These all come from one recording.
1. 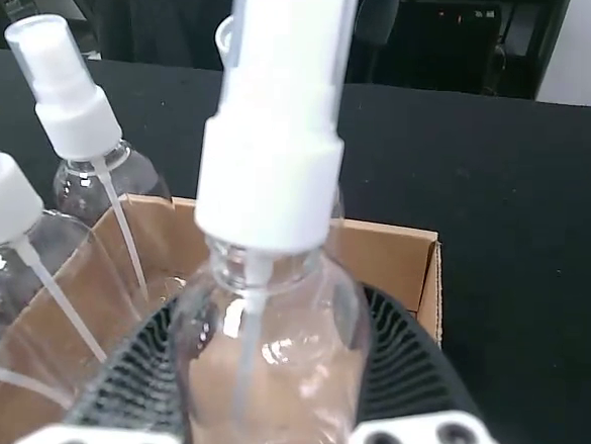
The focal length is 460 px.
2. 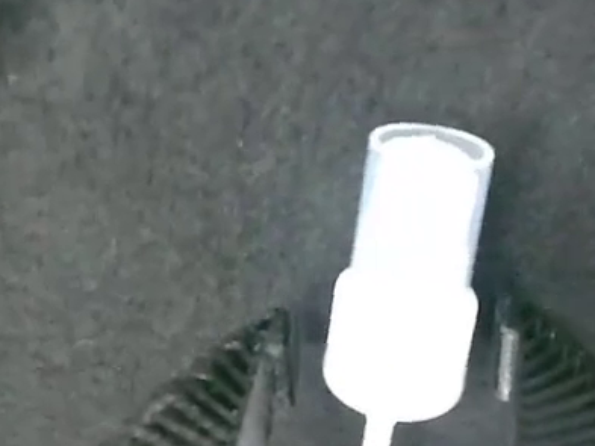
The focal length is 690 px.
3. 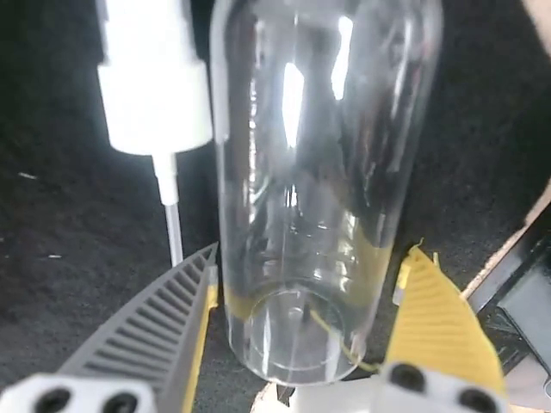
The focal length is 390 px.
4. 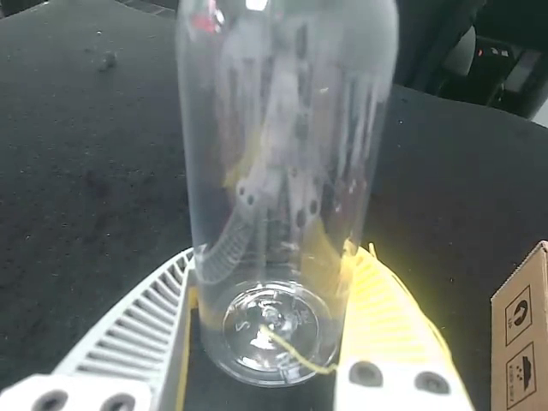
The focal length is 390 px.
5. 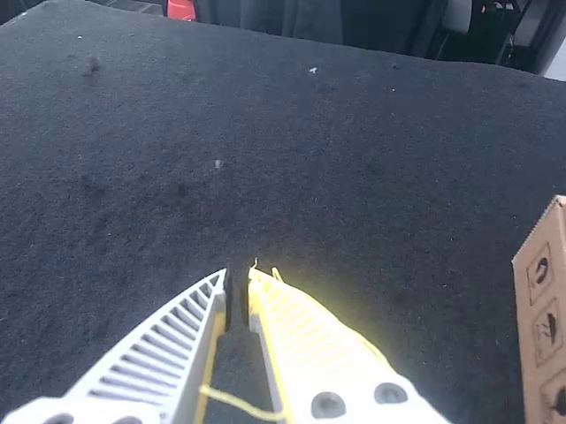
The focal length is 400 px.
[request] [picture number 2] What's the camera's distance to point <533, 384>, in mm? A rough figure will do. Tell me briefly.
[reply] About 98 millimetres from the camera.
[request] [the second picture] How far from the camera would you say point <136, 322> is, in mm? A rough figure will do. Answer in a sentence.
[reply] I'd estimate 129 millimetres.
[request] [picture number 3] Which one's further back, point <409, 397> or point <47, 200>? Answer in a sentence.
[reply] Point <47, 200>, it's more distant.
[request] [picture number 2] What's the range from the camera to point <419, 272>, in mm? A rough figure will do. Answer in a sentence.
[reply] It's roughly 96 millimetres from the lens.
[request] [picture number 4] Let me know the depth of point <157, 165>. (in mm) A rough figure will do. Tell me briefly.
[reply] Roughly 311 millimetres.
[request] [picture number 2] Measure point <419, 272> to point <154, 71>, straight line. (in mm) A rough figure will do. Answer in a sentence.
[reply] The distance is about 50 millimetres.
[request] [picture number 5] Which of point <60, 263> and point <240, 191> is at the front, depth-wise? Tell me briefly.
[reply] Closer: point <60, 263>
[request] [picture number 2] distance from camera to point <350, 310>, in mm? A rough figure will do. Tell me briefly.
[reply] Estimated at 102 millimetres.
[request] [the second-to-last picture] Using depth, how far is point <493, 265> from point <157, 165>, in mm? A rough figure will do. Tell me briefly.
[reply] approx 253 millimetres
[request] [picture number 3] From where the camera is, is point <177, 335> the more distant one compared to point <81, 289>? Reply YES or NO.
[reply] NO
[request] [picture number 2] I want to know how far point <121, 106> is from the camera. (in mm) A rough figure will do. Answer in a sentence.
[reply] I'd estimate 109 millimetres.
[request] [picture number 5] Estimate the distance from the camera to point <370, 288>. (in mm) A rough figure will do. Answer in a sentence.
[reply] Its depth is about 255 millimetres.
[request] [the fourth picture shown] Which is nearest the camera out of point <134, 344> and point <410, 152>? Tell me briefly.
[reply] Point <134, 344>, by the look of it.
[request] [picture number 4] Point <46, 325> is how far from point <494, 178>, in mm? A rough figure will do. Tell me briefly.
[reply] Just about 340 millimetres.
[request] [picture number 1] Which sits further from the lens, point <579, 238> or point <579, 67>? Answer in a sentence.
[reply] Point <579, 67> is deeper.
